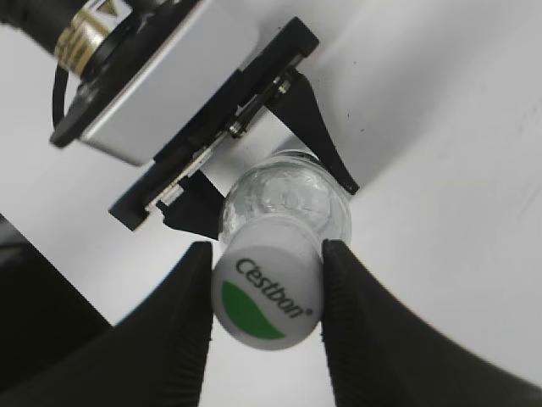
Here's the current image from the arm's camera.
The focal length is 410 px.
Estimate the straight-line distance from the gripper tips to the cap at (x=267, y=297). The fingertips are 0.015 meters from the cap at (x=267, y=297).
